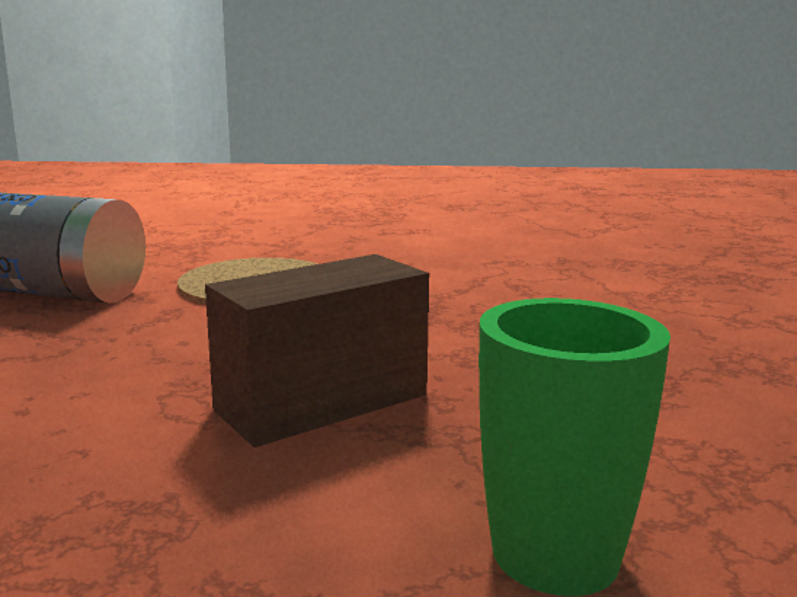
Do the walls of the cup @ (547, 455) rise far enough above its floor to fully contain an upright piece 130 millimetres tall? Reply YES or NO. NO
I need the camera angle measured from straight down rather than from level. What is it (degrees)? About 72 deg
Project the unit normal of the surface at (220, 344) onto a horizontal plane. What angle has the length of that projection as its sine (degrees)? About 90 deg
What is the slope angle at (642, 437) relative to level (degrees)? About 85 deg
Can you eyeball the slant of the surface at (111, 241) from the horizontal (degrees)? About 90 deg
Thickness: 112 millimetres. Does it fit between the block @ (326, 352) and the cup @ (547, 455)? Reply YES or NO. NO
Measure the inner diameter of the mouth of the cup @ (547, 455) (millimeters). About 37 millimetres
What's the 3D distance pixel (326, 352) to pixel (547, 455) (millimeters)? About 113 millimetres
